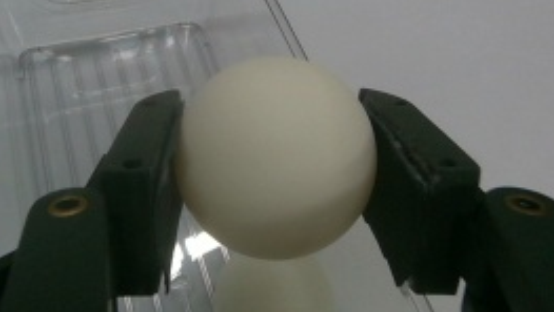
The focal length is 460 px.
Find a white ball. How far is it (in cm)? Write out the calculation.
Pixel: (264, 283)
Edges: (213, 304), (331, 304)
Size in pixels = 331 − 213 = 118 px
True size ≈ 4.5 cm
Depth = focal length × true size / size in pixels = 460 × 4.5 / 118 = 17.5 cm
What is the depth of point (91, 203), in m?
0.071
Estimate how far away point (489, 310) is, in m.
0.065
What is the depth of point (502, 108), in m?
0.243
